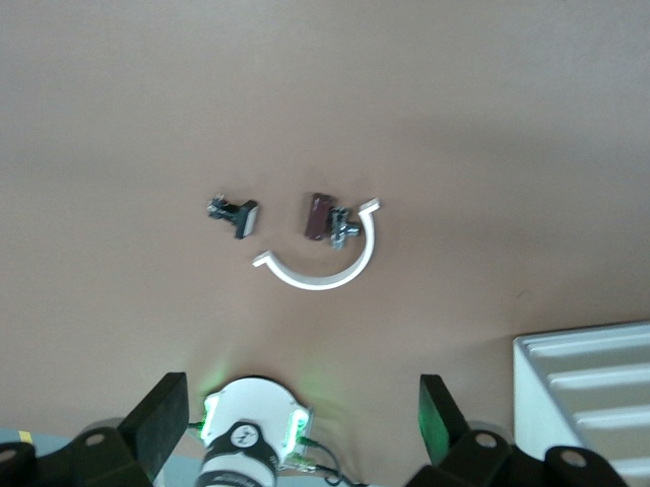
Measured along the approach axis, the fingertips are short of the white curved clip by 42.4 cm.
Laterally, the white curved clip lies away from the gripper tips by 3.1 cm to the left.
